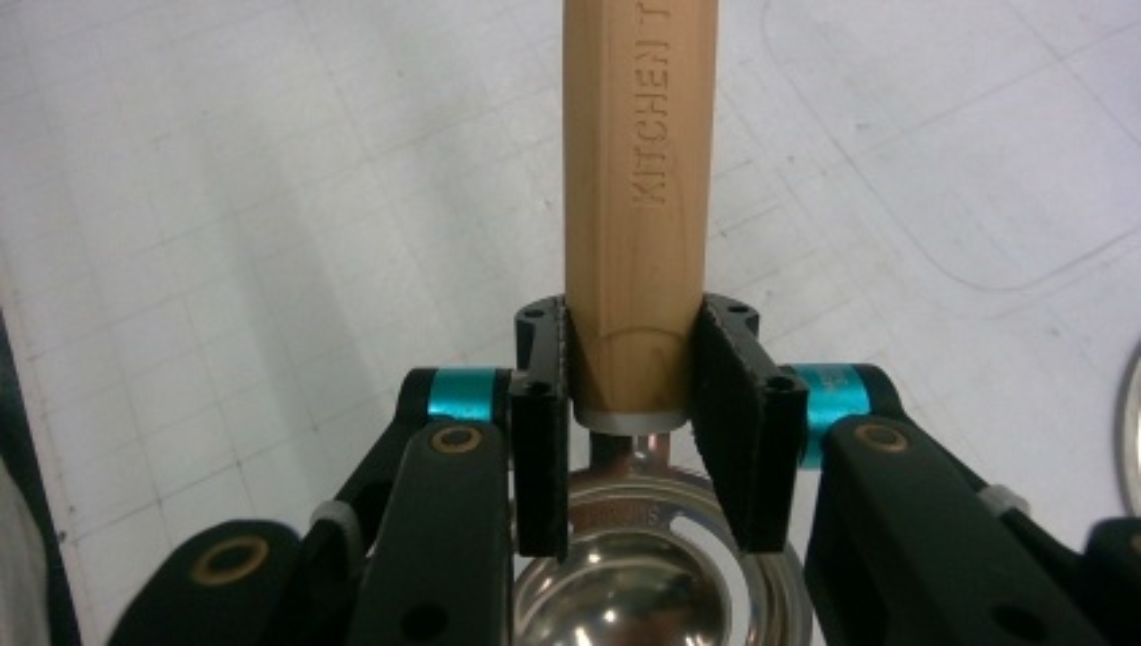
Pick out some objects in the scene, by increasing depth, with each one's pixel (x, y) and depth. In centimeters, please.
round metal object: [235, 558], 5.3 cm
round metal object: [456, 440], 6.6 cm
round metal object: [881, 437], 7.1 cm
round metal object: [1131, 402], 18.0 cm

